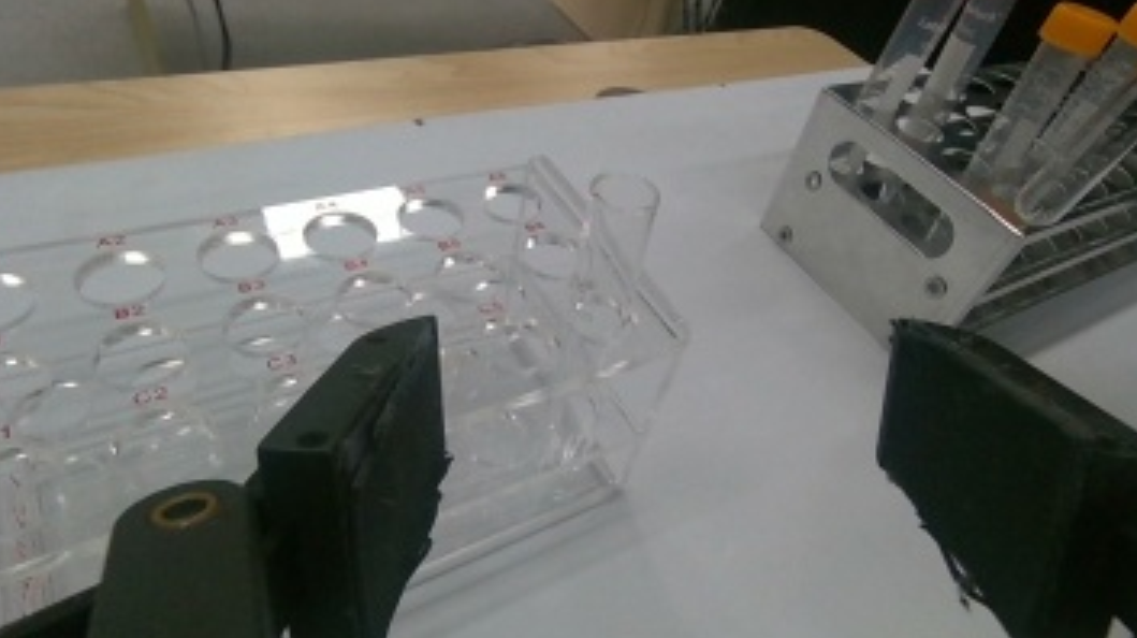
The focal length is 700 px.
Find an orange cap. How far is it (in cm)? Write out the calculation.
Position in the image: (1077, 27)
Opposite edges: (1051, 15), (1106, 43)
Span in pixels = √((1106 − 1051)² + (43 − 15)²) = 62 px
Real span ≈ 2.0 cm
Depth = focal length × real span / span in pixels = 700 × 2.0 / 62 = 22.6 cm
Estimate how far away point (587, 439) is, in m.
0.20
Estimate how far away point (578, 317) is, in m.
0.17
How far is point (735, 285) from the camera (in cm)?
30.7
